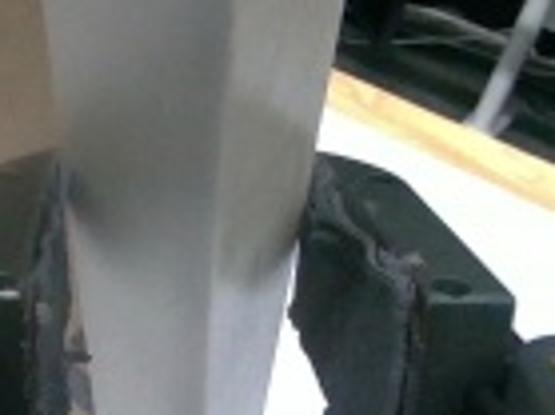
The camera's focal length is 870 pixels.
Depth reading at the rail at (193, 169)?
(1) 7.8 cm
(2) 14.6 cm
1
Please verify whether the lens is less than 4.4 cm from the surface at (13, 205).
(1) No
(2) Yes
1
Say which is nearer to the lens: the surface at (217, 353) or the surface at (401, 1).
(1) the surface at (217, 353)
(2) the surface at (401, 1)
1
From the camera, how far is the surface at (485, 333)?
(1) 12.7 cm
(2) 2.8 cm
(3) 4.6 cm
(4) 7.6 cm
4
